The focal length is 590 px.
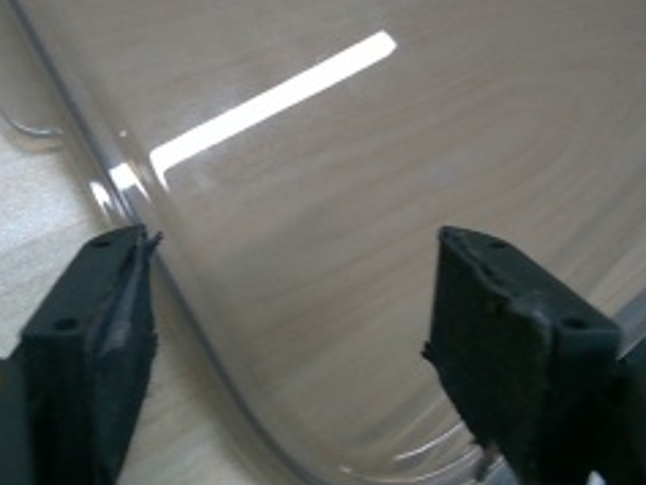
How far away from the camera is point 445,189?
16.3cm

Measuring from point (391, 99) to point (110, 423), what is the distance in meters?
0.12

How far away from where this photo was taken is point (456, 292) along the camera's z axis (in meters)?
0.09

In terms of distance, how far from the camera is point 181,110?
0.421 feet

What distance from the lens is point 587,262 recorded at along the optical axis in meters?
0.18

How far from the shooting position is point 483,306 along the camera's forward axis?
0.277ft

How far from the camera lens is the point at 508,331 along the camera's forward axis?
7.9 cm

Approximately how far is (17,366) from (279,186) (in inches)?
3.23

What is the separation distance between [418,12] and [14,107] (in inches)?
4.92

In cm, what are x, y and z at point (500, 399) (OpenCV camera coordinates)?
(2.3, 2.1, 8.2)

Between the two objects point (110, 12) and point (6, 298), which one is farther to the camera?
point (110, 12)

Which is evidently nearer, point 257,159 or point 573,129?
point 257,159

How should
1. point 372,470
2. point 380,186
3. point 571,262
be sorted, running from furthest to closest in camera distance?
point 571,262, point 380,186, point 372,470

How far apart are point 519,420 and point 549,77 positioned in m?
0.16

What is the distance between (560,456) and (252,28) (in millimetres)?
117

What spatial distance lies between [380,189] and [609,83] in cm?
12.5

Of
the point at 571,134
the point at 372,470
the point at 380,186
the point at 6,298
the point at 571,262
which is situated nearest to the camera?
the point at 6,298

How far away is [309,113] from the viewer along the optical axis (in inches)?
5.81

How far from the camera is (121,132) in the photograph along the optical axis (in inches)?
4.68

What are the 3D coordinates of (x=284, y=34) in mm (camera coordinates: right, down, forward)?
(-10, -54, 153)

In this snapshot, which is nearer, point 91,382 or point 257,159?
point 91,382

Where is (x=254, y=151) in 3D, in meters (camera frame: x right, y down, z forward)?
(-0.016, -0.021, 0.135)

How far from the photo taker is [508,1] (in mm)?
212
